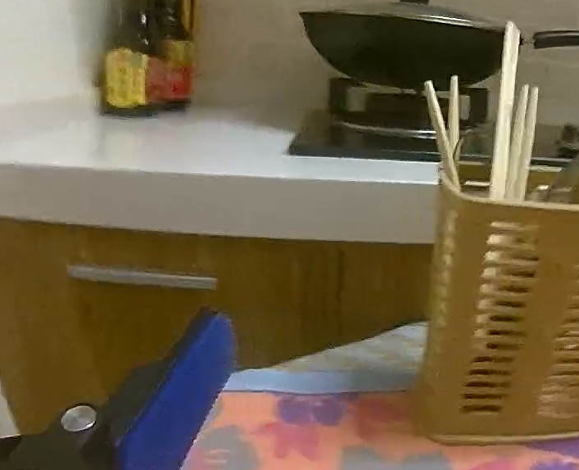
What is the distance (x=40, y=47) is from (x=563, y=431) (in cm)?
67.7

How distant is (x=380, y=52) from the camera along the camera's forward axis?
566mm

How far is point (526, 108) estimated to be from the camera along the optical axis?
257 millimetres

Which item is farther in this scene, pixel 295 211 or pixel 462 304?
pixel 295 211

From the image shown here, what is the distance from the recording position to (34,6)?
53.1 centimetres

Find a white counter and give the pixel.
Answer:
(159, 159)

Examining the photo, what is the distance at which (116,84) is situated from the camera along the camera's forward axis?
2.313ft

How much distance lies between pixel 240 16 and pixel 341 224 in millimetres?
668

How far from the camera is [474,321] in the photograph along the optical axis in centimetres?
23.0

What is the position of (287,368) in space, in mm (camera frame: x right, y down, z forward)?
(-4, 89, 334)

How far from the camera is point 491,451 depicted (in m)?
0.246

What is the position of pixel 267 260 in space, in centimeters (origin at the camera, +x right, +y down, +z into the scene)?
(-1.9, 2.2, 42.3)

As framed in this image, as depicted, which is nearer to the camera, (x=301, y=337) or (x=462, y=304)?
(x=462, y=304)

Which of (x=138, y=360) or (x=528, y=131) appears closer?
(x=528, y=131)

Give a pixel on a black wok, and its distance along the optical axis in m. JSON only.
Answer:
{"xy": [413, 36], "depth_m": 0.529}

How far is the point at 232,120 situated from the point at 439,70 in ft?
1.017

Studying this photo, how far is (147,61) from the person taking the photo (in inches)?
27.34

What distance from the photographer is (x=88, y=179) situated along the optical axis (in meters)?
0.403

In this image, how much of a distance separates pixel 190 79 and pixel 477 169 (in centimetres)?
68.8
